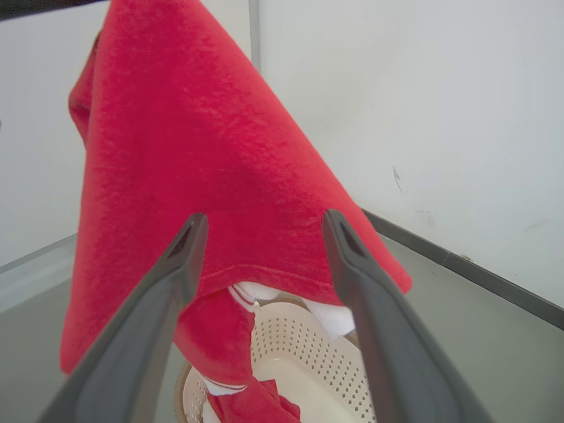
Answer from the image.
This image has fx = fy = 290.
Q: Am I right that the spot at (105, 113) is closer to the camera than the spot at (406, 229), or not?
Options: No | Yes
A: Yes
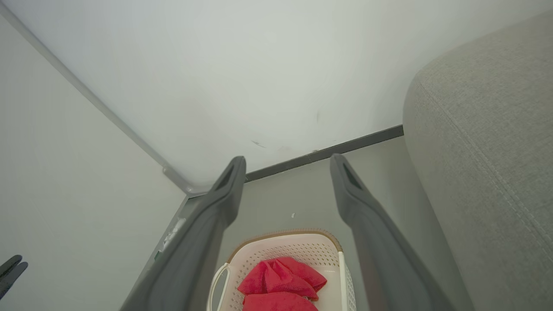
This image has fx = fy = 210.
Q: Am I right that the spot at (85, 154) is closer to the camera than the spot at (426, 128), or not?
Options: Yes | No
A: No
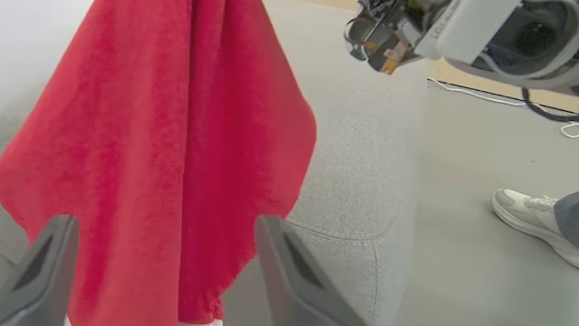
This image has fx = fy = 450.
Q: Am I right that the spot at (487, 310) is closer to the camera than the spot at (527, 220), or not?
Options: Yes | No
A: Yes
